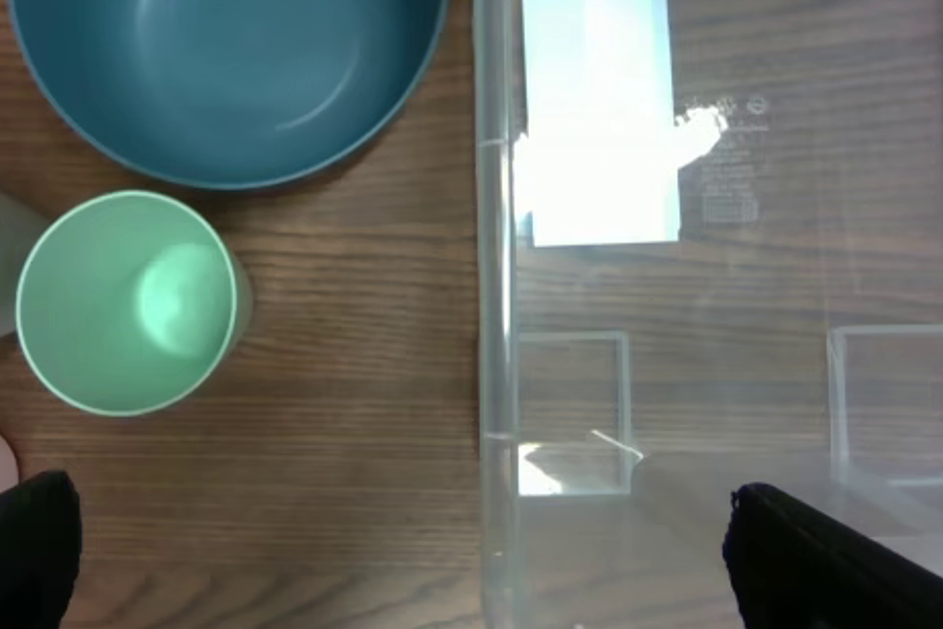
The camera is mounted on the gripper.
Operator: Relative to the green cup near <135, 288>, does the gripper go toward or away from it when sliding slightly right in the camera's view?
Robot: Away from
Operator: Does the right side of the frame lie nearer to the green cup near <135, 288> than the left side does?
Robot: No
